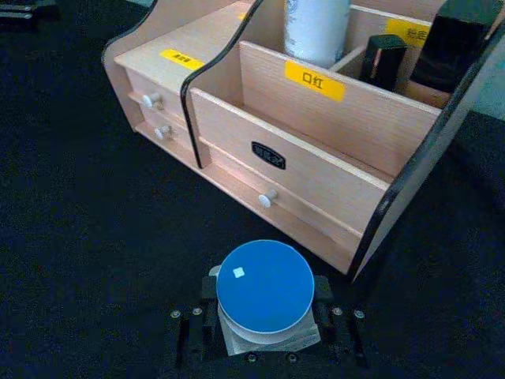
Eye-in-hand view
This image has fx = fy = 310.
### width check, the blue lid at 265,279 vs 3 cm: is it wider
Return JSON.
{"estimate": true}

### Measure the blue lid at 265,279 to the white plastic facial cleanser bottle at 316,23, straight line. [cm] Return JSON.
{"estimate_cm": 17.0}

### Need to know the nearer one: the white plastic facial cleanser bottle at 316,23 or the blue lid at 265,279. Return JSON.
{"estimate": "blue lid"}

